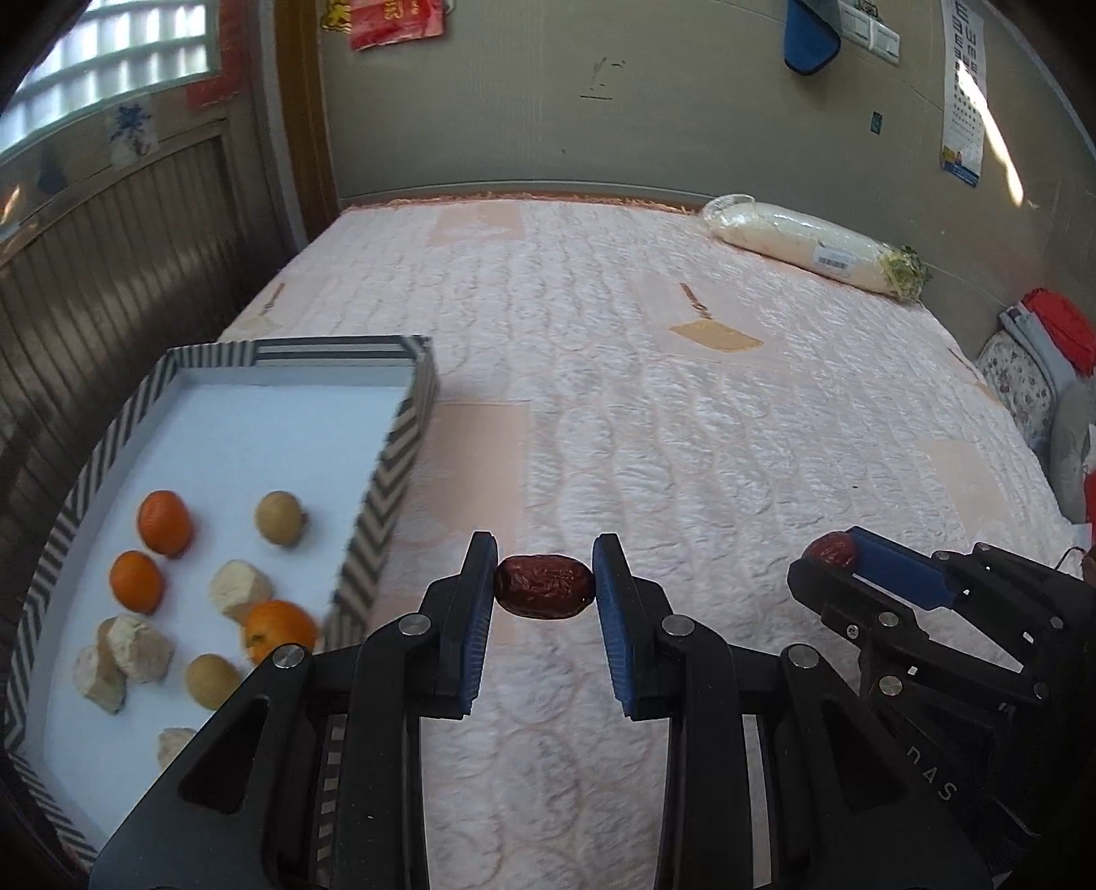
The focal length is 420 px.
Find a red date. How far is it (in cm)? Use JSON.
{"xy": [542, 585], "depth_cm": 11.1}
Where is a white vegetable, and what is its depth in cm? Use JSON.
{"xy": [238, 585], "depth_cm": 13.7}
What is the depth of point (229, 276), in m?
0.435
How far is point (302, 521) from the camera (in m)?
0.168
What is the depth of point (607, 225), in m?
0.444
